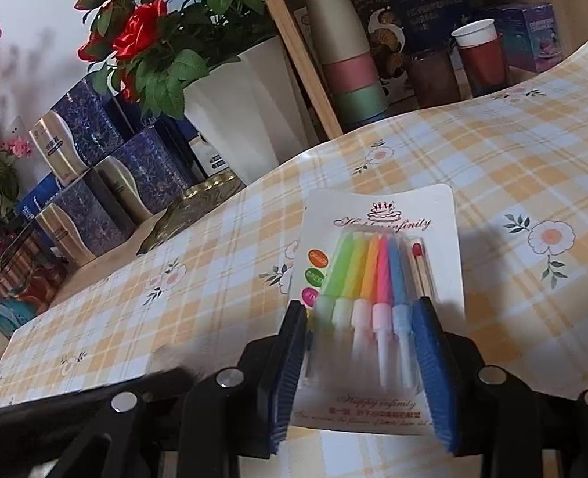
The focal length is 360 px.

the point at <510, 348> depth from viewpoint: 5.6 inches
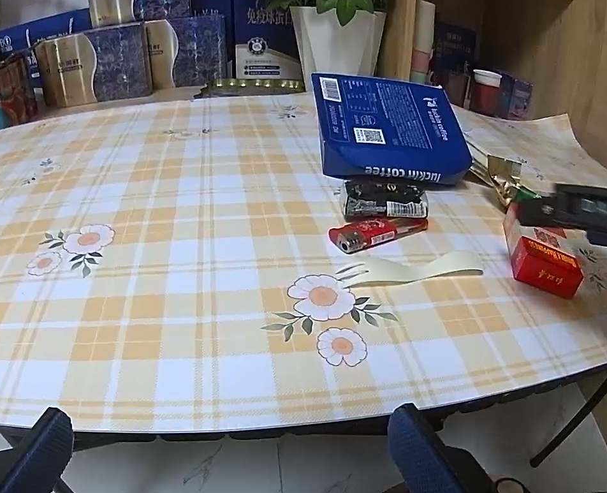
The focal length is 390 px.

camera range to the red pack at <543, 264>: 10.1 inches
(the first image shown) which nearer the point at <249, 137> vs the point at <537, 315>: the point at <537, 315>
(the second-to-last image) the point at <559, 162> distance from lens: 8.7 inches
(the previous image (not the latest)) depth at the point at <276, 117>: 17.3 inches
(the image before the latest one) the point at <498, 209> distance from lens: 8.6 inches
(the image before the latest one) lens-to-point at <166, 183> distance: 27.1 inches
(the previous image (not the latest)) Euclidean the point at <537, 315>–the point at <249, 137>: 15.2 inches
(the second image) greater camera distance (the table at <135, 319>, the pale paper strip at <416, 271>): the pale paper strip
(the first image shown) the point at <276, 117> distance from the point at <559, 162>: 13.1 inches
